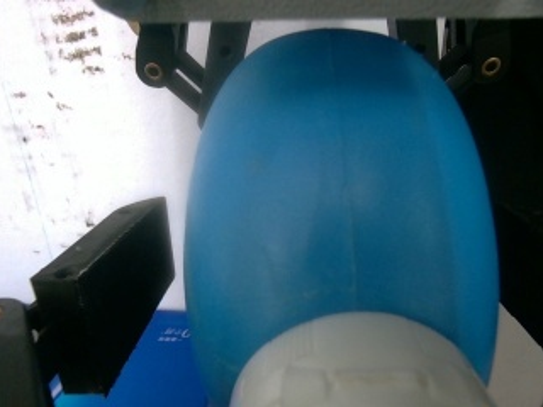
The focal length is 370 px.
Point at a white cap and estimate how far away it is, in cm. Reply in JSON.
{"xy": [355, 360], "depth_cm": 5.2}
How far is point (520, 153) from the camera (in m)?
0.356
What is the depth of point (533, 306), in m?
0.082
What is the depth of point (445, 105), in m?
0.071
